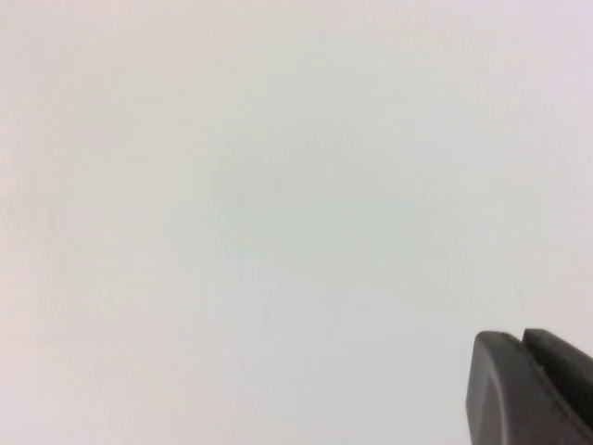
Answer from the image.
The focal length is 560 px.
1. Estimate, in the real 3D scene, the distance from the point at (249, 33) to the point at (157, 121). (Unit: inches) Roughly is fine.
Around 4 in.
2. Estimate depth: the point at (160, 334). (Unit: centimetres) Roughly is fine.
Around 43 cm.
